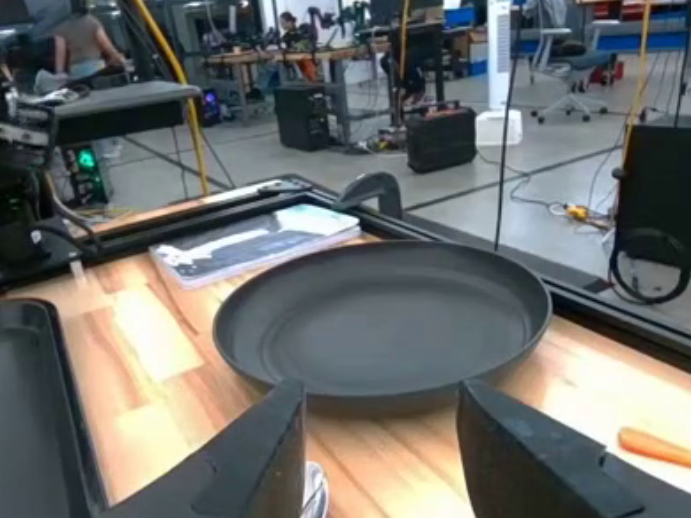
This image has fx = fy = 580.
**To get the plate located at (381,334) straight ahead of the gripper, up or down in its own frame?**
down

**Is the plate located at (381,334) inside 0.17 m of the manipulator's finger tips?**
no

